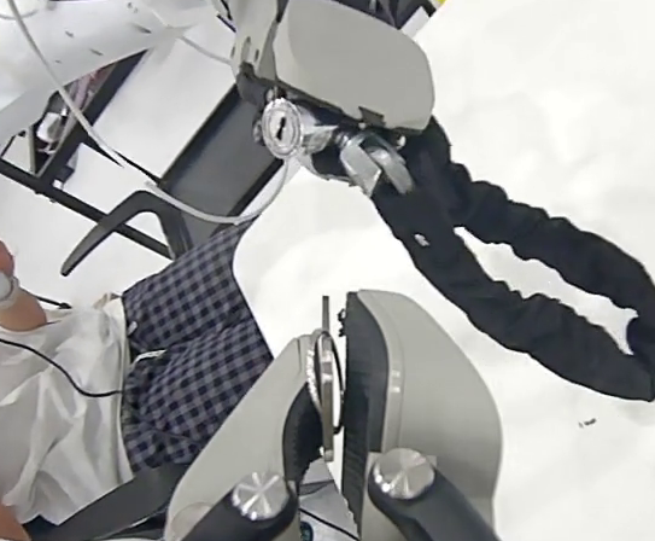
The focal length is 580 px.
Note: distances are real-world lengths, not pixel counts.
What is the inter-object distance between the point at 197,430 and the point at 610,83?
617 mm

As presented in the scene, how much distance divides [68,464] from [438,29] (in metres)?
0.738

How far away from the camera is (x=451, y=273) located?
0.223 metres

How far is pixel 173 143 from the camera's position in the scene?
2440 mm

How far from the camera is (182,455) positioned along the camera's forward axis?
76.5 cm

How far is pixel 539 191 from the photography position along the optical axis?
510 millimetres

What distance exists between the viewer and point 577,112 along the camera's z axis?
51.8 cm

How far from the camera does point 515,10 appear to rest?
24.33 inches

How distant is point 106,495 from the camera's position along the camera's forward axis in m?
0.719

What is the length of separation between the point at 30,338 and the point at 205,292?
271 mm

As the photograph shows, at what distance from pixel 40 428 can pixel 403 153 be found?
2.519 ft

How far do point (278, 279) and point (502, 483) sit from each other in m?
0.367

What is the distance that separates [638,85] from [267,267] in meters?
0.438

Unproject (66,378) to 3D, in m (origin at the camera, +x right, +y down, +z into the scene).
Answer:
(-0.378, 0.155, 0.820)

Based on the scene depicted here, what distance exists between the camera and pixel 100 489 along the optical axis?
2.571 feet

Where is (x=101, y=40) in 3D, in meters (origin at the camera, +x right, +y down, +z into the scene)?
(-0.152, -0.151, 0.401)

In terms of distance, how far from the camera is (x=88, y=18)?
1.282ft

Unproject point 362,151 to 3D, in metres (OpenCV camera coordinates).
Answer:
(0.010, -0.039, 0.198)
